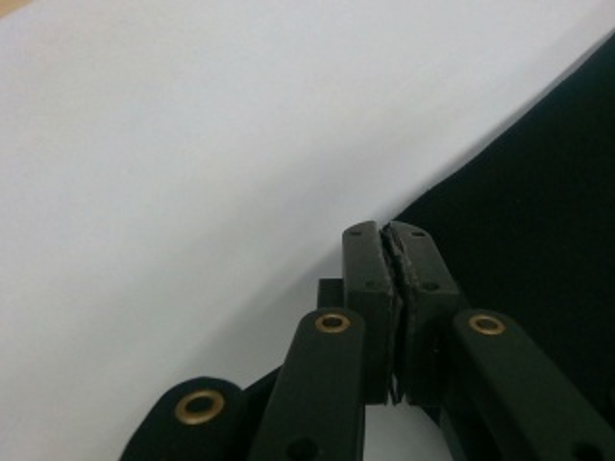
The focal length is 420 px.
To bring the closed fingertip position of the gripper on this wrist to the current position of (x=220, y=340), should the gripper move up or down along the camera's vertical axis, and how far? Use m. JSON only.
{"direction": "down", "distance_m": 0.031}

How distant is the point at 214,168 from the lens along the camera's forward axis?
7.05 inches

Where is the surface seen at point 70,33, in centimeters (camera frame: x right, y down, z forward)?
(-11.9, -10.0, 22.2)

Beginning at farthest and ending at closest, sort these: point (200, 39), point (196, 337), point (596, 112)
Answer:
point (200, 39), point (596, 112), point (196, 337)

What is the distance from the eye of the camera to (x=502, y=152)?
0.17 metres

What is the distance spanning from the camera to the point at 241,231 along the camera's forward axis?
16.6 centimetres

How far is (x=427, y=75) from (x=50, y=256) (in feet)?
0.58

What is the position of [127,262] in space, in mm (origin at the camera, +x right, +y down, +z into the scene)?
(-68, 12, 166)

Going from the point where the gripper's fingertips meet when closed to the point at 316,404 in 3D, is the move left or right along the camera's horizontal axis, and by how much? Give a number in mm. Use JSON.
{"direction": "left", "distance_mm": 19}

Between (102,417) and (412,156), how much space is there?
0.15 meters

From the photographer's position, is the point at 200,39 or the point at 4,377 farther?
the point at 200,39

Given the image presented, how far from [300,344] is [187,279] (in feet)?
0.33

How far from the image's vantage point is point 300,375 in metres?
0.06

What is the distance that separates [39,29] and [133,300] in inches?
6.34

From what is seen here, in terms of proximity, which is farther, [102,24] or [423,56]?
[102,24]

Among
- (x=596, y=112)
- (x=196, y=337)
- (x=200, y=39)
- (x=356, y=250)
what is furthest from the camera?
(x=200, y=39)

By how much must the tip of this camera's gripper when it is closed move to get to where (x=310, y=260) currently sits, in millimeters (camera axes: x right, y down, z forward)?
(-19, 4, 45)

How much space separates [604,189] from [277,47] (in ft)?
0.53

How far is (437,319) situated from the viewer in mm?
79

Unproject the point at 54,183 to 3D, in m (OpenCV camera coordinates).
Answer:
(-0.105, -0.020, 0.185)

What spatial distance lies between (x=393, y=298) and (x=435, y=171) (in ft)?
0.33

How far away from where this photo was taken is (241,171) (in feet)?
0.58

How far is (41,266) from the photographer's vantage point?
16.9 centimetres

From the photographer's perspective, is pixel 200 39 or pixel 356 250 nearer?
pixel 356 250

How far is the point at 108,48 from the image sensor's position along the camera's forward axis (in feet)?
0.70

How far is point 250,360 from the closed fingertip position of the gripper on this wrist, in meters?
0.06

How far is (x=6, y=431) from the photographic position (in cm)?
14.6
